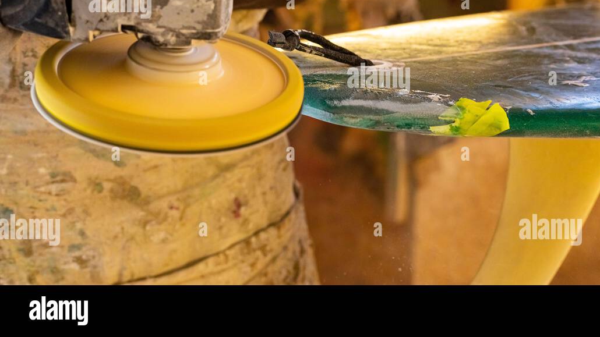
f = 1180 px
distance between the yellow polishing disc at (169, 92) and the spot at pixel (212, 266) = 26.9 centimetres
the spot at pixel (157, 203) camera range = 103.0 centimetres
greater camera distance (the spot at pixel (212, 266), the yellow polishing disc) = the spot at pixel (212, 266)
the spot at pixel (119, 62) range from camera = 86.9 centimetres
